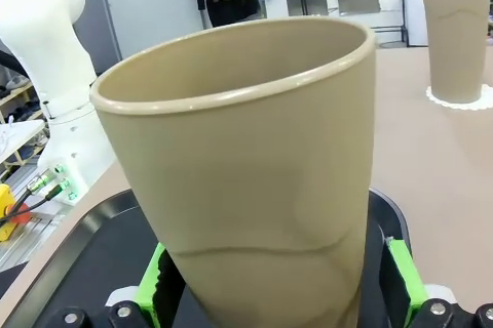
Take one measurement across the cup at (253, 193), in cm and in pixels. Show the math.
True span: about 6.7 cm
Endpoints: (135, 193), (367, 193)
Span in pixels = 367 - 135 = 232 px
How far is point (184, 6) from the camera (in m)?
3.581
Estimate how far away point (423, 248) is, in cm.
23.0
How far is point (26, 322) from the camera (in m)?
0.198
